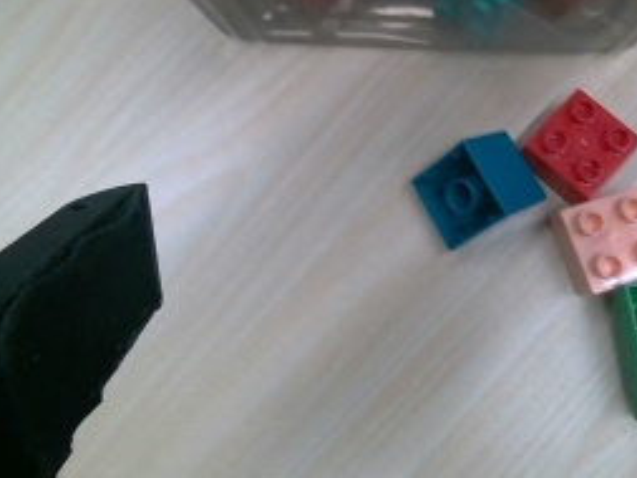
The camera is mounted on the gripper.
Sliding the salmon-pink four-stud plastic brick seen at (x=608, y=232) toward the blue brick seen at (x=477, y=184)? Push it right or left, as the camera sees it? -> left
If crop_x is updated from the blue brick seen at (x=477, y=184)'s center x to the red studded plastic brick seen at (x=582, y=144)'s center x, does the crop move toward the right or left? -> right
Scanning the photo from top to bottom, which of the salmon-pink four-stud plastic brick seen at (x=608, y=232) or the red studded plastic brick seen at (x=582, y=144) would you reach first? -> the red studded plastic brick
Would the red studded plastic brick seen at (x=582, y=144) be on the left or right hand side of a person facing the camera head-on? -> left
